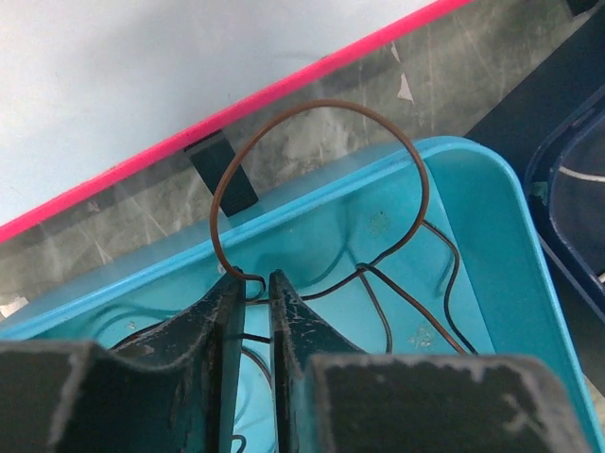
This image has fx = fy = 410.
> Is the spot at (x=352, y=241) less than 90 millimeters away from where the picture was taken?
No.
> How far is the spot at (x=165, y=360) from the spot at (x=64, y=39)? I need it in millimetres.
78 millimeters.
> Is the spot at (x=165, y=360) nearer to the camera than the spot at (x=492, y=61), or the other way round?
The spot at (x=165, y=360).
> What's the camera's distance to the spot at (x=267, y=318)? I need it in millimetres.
171 millimeters.
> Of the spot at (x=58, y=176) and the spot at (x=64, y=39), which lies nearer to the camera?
The spot at (x=64, y=39).
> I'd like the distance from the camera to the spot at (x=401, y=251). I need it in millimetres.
174 millimeters.
